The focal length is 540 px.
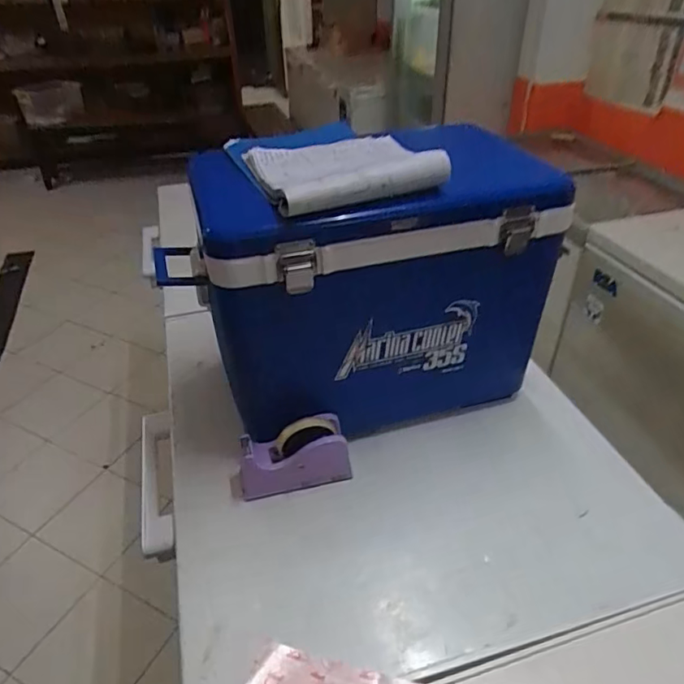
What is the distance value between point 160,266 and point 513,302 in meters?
0.516

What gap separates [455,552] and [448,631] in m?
0.102

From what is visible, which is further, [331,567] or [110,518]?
[110,518]

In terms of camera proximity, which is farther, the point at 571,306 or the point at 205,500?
the point at 571,306

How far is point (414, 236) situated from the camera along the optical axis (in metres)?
0.669

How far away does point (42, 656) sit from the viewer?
147.8 centimetres

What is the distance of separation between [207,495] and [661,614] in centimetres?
59.6

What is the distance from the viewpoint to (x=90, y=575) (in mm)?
1664

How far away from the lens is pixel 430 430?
2.847 feet

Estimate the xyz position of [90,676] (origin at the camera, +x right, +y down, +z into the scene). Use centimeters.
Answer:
(-66.6, 88.6, 144.3)

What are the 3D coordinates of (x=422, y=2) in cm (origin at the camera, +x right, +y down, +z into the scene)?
(30.4, -127.5, 204.8)

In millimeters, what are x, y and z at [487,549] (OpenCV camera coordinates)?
(189, 270, 710)

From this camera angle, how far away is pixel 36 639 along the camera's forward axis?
1.512m

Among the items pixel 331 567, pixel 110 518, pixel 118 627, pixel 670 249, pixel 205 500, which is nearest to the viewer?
pixel 331 567

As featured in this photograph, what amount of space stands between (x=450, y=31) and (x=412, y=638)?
204.7 cm

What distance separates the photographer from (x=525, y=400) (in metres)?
0.904

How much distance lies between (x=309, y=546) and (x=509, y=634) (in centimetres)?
26.6

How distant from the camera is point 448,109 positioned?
2426mm

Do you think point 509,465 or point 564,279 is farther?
point 564,279

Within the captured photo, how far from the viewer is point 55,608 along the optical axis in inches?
62.36

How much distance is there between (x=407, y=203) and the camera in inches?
25.61

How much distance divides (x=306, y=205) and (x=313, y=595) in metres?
0.470

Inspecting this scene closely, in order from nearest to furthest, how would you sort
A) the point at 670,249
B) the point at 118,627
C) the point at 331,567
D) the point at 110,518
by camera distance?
the point at 331,567 < the point at 670,249 < the point at 118,627 < the point at 110,518
